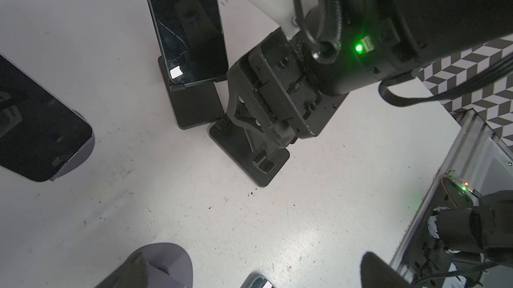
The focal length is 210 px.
Q1. how far to strafe and how far to raise or lower to aim at the dark phone at [182, 0]
I need it in centimeters. No need to be exact.
A1. Left by 7 cm / up by 11 cm.

Q2. What's the horizontal offset of the black stand at [195, 102] from the tool tip in this view? I need it in centimeters. No need to be exact.
A2. Left by 7 cm.

Q3. Approach-axis distance from fingertips to the black stand at [195, 102], please. I need it in centimeters. No need to be exact.
A3. 25 cm.

Q4. find the forward offset of the dark phone at [182, 0] from the fingertips along the gripper's pointing direction
I need it in centimeters. No need to be exact.
A4. 21 cm.

